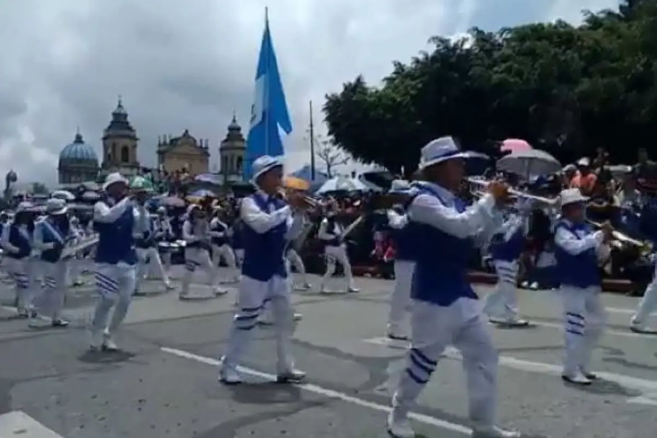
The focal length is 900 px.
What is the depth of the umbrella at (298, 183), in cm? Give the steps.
Edge pixels: (283, 181), (310, 185)
Actual size ~ 27.9 cm
Size in the image = sqrt((310 - 283)**2 + (185 - 181)**2) = 27 px
Distance = focal length * actual size / size in the image = 900 * 27.9 / 27 = 930.0 cm
